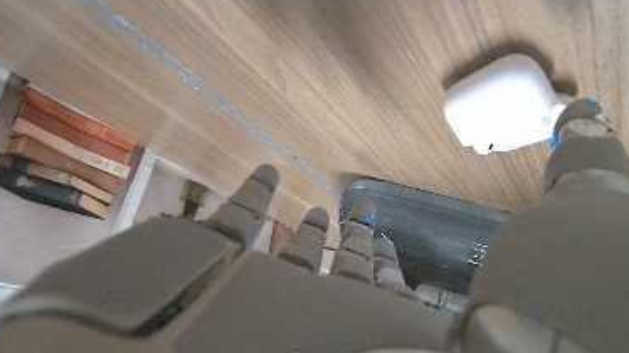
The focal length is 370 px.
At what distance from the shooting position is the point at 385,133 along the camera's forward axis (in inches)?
11.21

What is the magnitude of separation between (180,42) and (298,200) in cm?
31.1

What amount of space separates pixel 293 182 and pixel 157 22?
0.812 feet

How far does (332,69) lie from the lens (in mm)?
239

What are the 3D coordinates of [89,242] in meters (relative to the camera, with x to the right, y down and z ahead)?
(-0.274, 0.079, 0.535)

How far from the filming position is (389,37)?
19.3 centimetres

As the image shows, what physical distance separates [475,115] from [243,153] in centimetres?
31.5

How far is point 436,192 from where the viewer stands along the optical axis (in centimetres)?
35.0

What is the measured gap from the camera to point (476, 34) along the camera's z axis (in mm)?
167

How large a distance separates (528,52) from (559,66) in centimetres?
1.7

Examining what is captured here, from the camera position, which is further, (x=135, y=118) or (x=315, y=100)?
(x=135, y=118)

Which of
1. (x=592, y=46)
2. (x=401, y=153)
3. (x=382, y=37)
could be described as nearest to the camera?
(x=592, y=46)

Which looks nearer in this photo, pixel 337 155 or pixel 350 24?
pixel 350 24

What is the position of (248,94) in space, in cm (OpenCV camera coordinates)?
(-4.8, -5.9, 31.2)

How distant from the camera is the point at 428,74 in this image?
20.6 cm

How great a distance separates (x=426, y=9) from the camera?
0.551 ft

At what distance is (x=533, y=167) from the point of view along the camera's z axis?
0.803 ft
